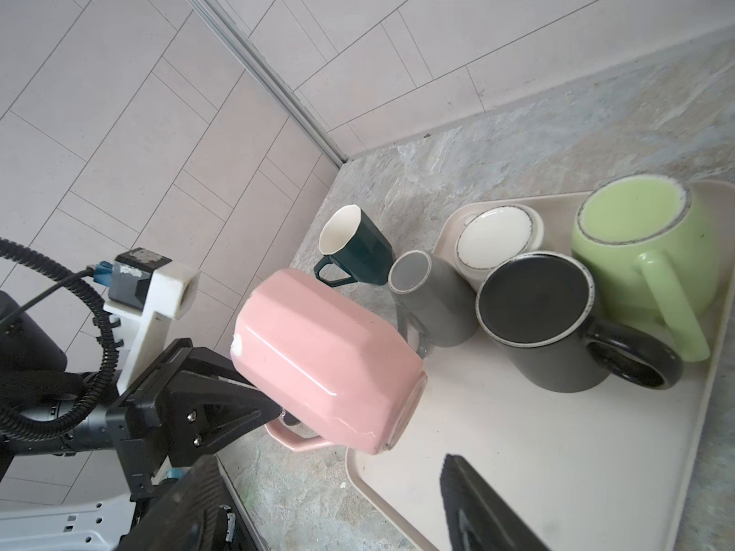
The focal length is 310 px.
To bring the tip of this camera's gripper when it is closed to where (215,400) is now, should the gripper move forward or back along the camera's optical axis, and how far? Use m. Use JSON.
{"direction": "forward", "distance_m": 0.115}

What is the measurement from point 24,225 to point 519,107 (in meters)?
0.850

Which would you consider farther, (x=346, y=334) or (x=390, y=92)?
(x=390, y=92)

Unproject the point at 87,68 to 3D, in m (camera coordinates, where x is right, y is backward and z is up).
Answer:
(-0.513, -0.526, 0.356)

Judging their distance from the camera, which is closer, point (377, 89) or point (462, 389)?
point (462, 389)

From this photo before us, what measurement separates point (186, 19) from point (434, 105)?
0.533 metres

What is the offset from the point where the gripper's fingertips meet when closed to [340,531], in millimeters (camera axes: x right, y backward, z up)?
(-19, -256, -226)

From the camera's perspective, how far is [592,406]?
0.280 metres

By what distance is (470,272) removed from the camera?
0.323 m

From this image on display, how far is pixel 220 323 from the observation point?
709 mm

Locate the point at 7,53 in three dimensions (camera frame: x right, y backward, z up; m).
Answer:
(-0.592, -0.458, 0.344)

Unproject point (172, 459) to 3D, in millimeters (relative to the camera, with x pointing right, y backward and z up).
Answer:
(-142, -201, -126)

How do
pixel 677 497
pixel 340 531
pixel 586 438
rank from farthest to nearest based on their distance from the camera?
pixel 340 531, pixel 586 438, pixel 677 497

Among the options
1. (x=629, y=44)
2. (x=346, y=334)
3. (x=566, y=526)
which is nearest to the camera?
(x=346, y=334)

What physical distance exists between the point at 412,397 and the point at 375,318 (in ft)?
0.157

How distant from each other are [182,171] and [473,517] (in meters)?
0.758

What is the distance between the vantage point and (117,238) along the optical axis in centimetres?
56.7

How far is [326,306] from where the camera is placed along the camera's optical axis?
0.607ft

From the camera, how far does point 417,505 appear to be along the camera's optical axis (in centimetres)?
31.3

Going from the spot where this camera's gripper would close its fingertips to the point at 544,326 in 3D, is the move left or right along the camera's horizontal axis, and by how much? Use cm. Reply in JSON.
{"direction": "right", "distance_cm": 13.9}

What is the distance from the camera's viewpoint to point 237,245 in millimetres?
726

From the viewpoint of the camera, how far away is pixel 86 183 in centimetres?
53.1

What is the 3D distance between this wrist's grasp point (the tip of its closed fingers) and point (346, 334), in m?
0.088

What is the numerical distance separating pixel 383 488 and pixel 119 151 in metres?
0.717

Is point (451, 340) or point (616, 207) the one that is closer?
point (616, 207)

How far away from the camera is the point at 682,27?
0.425 m

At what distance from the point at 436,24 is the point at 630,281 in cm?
46.5
